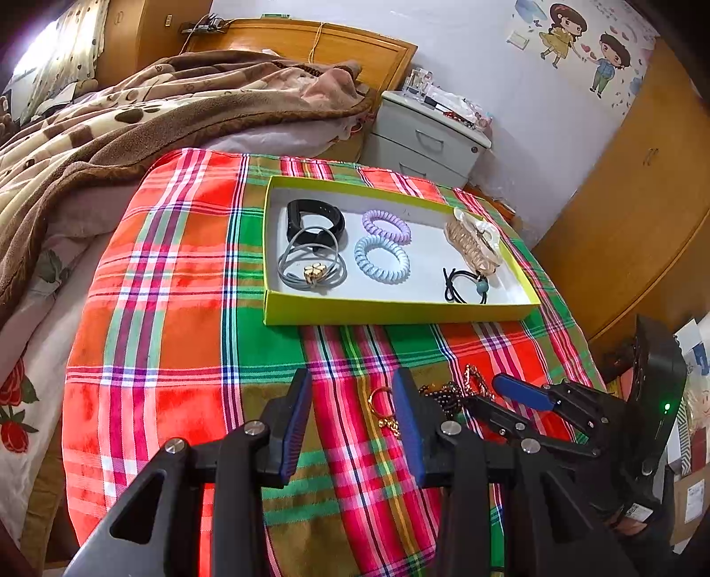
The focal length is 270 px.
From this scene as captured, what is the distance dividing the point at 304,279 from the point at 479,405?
16.1cm

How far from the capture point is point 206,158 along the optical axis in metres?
0.264

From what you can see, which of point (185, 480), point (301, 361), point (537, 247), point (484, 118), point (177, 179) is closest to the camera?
point (185, 480)

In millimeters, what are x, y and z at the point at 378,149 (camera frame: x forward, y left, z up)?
(856, -96, 552)

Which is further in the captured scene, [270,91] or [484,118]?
[484,118]

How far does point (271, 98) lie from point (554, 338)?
0.700 meters

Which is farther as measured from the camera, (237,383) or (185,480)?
(237,383)

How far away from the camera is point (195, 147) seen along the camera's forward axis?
1.137ft

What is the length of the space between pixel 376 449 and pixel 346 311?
90 millimetres

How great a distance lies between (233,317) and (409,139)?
2.932 ft

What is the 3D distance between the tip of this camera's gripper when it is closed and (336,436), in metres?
0.046

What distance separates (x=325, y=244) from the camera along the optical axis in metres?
0.225

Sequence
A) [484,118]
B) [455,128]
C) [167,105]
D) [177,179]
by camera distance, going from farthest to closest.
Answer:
1. [484,118]
2. [455,128]
3. [167,105]
4. [177,179]

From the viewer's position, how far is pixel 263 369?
0.513 ft

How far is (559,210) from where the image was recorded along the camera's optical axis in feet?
3.559

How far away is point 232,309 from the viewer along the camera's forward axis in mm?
174

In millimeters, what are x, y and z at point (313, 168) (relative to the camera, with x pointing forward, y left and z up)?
(327, 50, 181)

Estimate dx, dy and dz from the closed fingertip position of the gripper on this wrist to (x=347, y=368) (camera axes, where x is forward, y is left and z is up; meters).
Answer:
(0.044, 0.002, -0.007)

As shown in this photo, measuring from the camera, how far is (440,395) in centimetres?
16.2

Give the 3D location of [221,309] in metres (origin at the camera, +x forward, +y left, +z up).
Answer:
(0.171, 0.088, -0.003)

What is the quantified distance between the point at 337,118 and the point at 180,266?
0.606 meters

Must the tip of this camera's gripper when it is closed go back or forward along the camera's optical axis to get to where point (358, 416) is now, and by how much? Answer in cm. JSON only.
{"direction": "forward", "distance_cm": 2.8}

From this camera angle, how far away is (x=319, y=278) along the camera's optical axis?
0.201m

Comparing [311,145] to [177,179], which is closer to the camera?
[177,179]

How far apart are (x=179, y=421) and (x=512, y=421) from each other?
20.7 cm

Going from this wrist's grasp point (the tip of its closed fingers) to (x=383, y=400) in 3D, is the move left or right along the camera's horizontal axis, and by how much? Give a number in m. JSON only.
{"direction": "right", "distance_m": 0.021}

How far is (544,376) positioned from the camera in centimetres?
23.3
